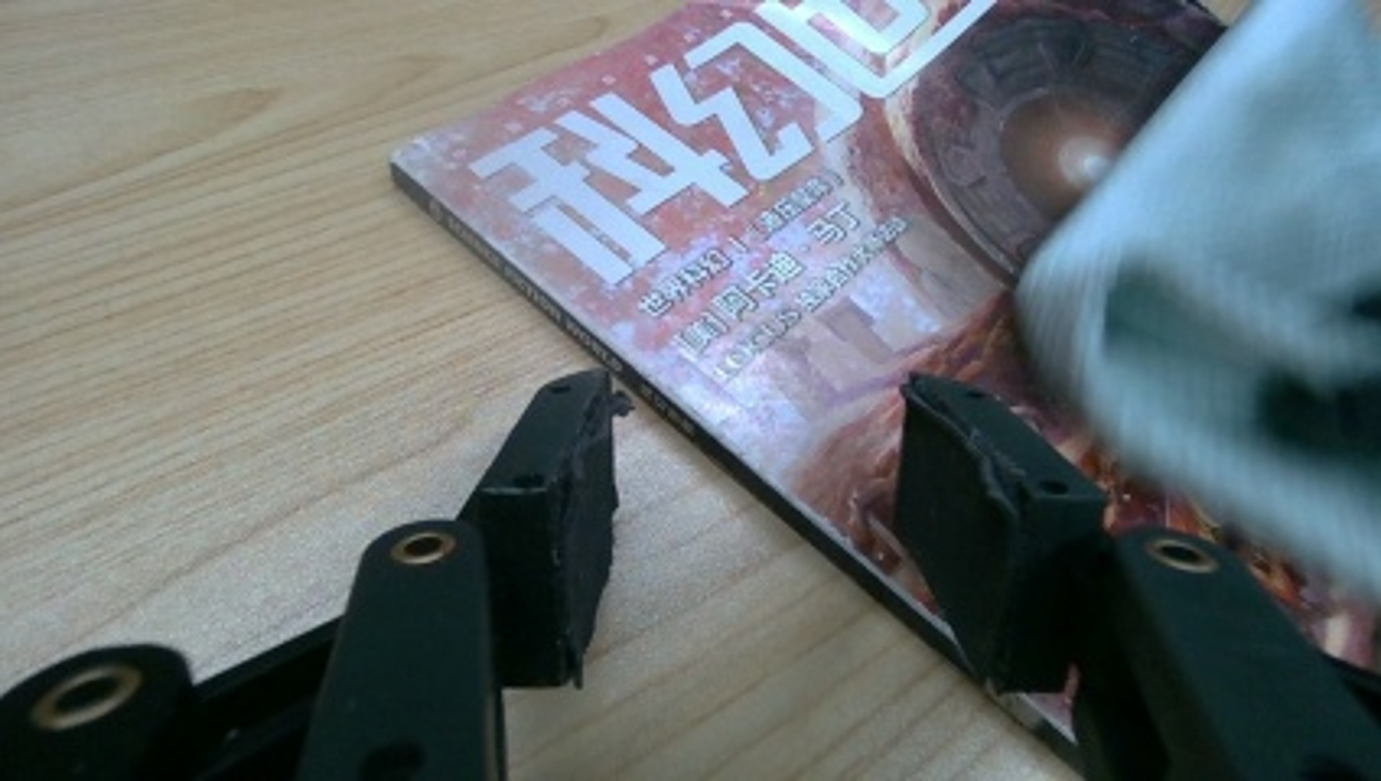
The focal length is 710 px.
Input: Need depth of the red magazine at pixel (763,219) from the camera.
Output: approx. 14.2cm
